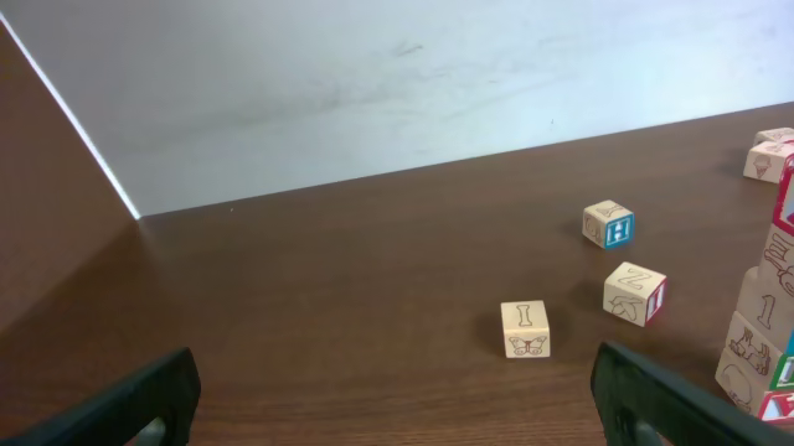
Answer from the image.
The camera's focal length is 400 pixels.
required jaw opening for the blank-topped block at (x=525, y=322)	29 mm
the blank-topped block at (x=525, y=322) distance from viewpoint	277 mm
